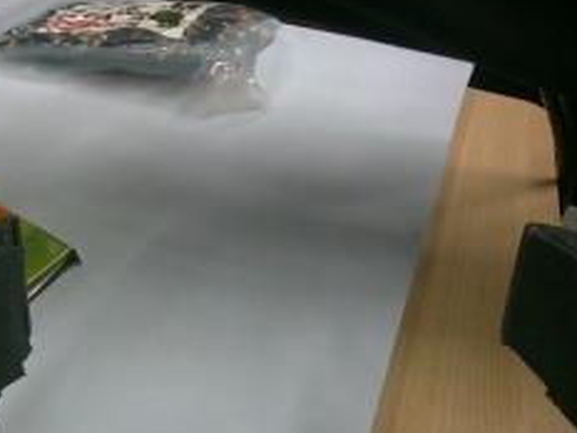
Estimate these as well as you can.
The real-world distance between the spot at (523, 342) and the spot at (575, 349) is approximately 11 millimetres.
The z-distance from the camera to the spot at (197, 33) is 365 millimetres.
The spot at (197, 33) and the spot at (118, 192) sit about 151 millimetres from each other.
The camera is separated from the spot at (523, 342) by 95 millimetres.
